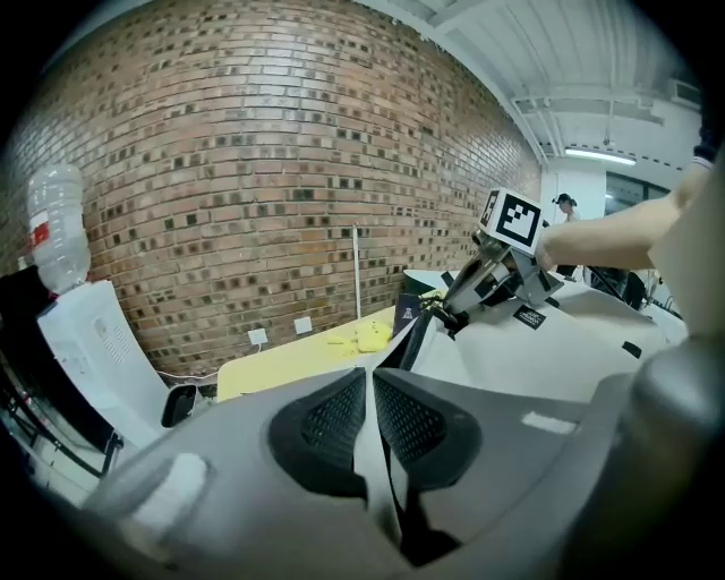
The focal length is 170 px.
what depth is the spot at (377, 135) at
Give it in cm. 71.4 cm
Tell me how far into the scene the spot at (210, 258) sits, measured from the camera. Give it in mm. 578 mm
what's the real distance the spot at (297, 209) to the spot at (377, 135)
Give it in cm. 56.9 cm
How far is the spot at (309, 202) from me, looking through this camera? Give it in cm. 70.6 cm
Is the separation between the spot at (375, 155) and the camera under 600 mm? nope
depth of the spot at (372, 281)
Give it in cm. 103.5 cm
